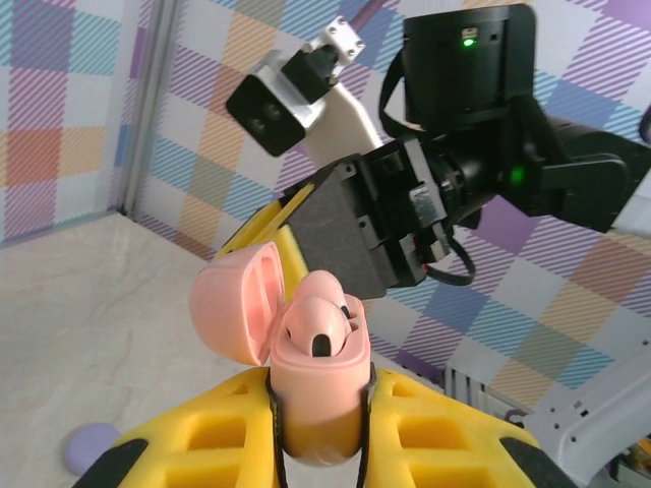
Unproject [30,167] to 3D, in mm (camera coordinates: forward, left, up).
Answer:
(613, 449, 121)

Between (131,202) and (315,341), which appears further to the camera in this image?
(131,202)

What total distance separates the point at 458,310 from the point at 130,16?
762 mm

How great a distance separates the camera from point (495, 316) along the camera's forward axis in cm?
71.0

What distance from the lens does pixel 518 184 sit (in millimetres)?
243

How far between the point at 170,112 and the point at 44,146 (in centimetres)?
23.7

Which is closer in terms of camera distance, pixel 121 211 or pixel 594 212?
pixel 594 212

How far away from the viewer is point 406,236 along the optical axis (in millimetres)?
184

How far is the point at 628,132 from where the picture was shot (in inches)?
22.55

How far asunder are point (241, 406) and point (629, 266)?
74.7 cm

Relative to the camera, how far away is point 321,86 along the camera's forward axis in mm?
187

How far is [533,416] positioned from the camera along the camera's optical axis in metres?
0.421

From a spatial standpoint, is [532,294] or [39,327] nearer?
[39,327]

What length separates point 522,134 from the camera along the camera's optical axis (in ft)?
0.762

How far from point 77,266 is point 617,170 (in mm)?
677

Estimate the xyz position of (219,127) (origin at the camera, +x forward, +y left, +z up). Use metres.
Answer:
(0.762, 0.192, 0.225)

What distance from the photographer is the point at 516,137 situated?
237mm

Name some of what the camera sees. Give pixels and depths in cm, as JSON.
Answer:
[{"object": "charging case", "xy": [317, 408], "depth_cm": 7.2}, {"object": "lid", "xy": [236, 303], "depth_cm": 8.0}]
